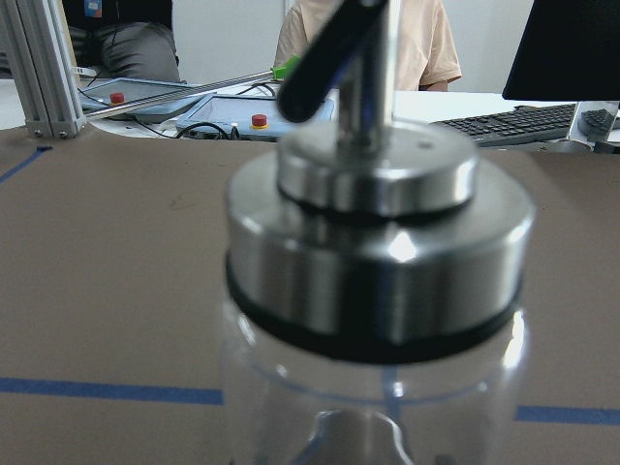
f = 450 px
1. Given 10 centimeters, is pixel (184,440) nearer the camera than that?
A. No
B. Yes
A
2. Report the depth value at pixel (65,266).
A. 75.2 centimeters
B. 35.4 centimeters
B
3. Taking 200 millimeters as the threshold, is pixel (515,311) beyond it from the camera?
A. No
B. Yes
B
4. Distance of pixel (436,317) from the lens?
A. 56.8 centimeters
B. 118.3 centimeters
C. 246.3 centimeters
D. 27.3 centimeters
D
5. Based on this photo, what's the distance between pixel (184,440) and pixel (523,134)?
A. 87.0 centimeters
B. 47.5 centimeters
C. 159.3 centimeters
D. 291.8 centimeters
A
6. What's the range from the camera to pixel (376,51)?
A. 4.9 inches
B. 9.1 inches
B
